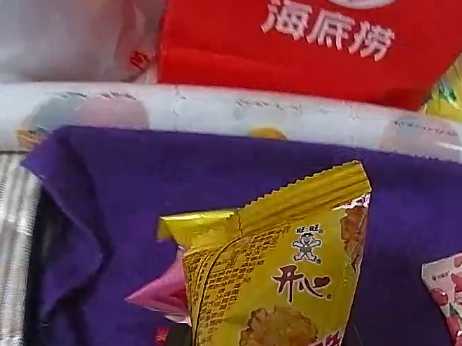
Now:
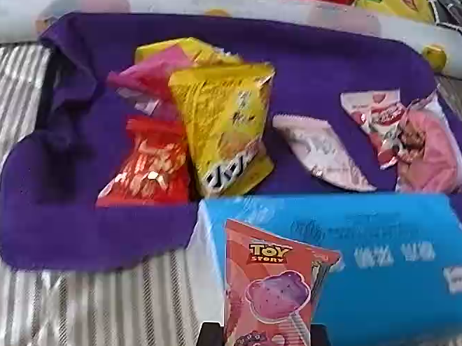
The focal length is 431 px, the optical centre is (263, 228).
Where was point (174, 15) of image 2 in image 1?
[209, 135]
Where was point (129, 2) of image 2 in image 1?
[147, 113]
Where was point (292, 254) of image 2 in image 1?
out of view
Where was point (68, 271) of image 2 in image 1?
out of view
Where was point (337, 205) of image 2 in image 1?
out of view
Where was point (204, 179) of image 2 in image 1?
out of view
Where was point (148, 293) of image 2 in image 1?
out of view
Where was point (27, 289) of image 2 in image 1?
out of view
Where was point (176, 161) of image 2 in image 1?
out of view
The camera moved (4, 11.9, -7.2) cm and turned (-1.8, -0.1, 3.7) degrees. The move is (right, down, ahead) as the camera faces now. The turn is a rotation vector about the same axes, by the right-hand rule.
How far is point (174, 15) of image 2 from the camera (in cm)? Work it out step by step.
Match in image 1: (209, 135)
Lens distortion: too large to triangulate
Depth: about 33.0 cm
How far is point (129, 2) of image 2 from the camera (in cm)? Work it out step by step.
Match in image 1: (147, 113)
Lens distortion: too large to triangulate
Depth: about 31.6 cm
